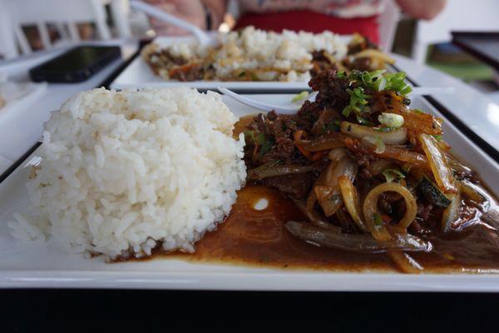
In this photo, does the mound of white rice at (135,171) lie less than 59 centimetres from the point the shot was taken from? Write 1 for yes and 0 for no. 1
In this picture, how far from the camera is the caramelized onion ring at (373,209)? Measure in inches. About 10.8 inches.
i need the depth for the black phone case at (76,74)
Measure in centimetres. About 46.5 centimetres.
